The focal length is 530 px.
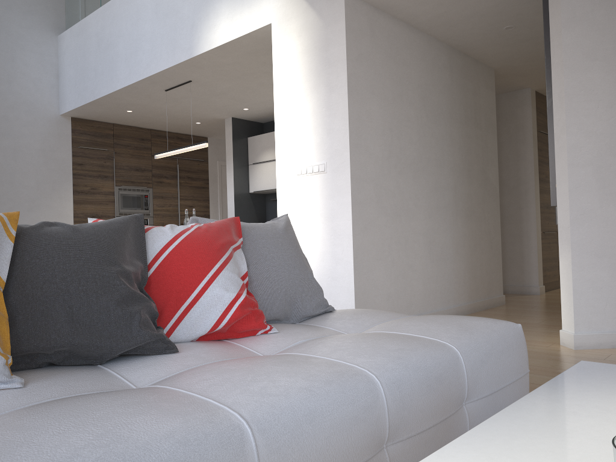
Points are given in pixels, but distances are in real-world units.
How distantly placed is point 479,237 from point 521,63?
1886 mm

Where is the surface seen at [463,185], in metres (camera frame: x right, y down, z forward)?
(1.47, -0.43, 5.05)

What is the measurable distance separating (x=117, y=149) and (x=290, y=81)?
170 inches

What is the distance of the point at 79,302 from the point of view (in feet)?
4.47

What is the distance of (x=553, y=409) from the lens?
0.87 metres

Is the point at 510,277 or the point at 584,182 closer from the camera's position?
the point at 584,182

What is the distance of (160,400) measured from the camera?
1041 mm

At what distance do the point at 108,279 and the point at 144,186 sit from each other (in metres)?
6.81

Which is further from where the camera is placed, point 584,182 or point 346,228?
point 346,228

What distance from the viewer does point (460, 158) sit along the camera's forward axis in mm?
5025

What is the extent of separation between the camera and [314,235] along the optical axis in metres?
4.01

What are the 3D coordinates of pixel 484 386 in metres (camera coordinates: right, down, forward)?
(0.55, 0.48, 1.65)

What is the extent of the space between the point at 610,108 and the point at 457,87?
1814 millimetres

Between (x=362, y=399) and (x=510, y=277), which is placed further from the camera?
(x=510, y=277)

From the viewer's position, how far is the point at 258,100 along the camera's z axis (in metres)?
6.65

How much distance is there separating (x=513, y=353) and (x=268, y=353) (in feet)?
2.82

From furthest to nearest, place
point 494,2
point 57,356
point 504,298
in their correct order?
1. point 504,298
2. point 494,2
3. point 57,356

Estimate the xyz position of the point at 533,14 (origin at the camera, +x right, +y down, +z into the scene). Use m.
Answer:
(1.82, -1.74, 4.31)

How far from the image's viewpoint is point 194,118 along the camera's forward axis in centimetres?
750

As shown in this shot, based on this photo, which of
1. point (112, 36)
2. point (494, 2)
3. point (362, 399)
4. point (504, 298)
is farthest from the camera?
point (112, 36)

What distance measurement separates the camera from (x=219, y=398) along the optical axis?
108 centimetres

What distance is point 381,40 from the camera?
412cm

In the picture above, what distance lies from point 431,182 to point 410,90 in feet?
2.63
